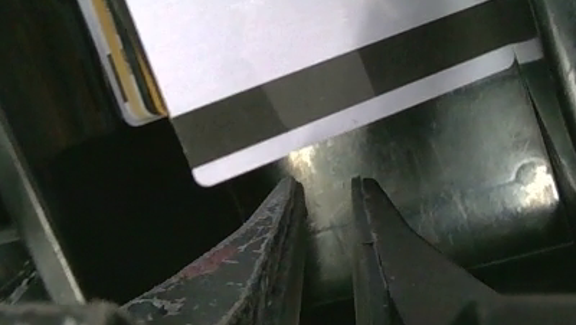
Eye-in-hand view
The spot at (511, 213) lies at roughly 18.9 centimetres from the camera.
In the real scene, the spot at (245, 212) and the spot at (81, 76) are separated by 7.2 centimetres, point to point.
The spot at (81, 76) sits 15.9 centimetres from the camera.
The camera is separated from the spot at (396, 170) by 19.3 centimetres.
